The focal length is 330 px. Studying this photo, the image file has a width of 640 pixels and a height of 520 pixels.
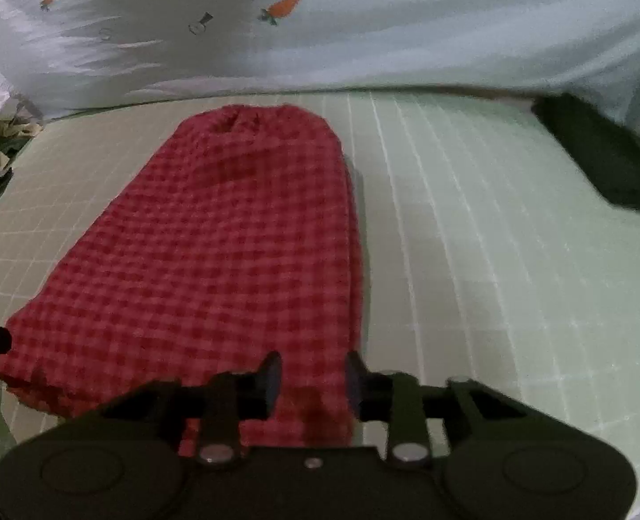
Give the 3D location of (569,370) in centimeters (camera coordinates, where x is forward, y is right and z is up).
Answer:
(18.8, 18.9, -8.0)

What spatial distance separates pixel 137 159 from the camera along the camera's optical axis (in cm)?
36.1

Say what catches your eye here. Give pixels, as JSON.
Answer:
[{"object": "dark folded cloth", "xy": [597, 159]}]

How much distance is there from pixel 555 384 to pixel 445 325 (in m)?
0.10

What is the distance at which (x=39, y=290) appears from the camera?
23.0cm

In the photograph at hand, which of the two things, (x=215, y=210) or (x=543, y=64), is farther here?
(x=543, y=64)

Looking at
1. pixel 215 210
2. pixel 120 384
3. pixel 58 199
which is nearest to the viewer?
pixel 120 384

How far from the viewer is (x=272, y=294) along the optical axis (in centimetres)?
20.5

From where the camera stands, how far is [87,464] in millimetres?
41

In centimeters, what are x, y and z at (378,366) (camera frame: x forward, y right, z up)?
(19.7, 3.7, -6.6)

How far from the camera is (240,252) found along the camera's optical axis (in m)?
0.23

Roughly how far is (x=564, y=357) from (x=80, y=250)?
0.38 m

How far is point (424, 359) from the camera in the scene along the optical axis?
0.20 m

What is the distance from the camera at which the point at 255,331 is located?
18.5 cm

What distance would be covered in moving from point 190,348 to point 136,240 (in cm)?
11.6

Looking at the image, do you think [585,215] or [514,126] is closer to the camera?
[585,215]

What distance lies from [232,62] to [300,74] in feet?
0.35

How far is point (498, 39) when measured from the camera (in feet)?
1.12
